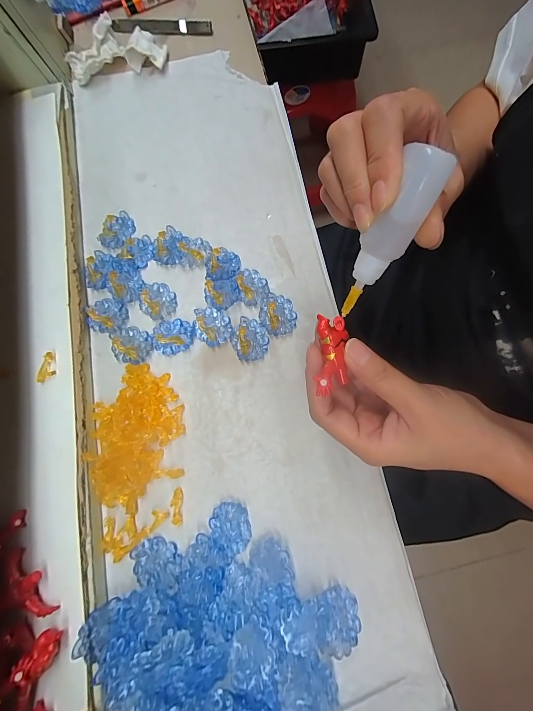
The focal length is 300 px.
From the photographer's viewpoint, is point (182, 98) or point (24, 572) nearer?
point (24, 572)

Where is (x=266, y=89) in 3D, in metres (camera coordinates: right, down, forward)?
(0.002, -0.290, 0.298)

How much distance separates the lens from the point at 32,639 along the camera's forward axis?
23.3cm

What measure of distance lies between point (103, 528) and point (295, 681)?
0.536 feet

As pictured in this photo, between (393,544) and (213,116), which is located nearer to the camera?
(393,544)

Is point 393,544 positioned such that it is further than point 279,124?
No

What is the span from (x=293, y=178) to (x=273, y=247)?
0.07 m

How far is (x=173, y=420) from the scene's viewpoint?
258 mm

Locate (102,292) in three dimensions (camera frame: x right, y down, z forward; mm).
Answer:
(-147, -62, 286)

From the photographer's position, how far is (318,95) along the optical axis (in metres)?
0.62

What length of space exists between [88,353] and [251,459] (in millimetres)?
165

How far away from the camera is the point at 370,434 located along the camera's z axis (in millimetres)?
174

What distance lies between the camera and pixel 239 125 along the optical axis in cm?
30.2

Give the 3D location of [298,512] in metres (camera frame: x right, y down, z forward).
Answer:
(0.026, 0.114, 0.241)

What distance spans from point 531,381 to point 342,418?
16.3 cm

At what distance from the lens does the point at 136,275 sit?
283 millimetres

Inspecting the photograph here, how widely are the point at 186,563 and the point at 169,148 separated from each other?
37.3 centimetres

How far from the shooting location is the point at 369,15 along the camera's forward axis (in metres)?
0.45

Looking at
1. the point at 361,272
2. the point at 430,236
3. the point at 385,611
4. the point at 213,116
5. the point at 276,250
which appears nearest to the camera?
the point at 430,236

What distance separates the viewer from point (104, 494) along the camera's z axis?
251 mm

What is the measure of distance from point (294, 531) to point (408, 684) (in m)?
0.11

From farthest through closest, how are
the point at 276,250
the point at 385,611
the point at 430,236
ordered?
the point at 276,250, the point at 385,611, the point at 430,236

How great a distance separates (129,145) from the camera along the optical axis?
1.016 feet
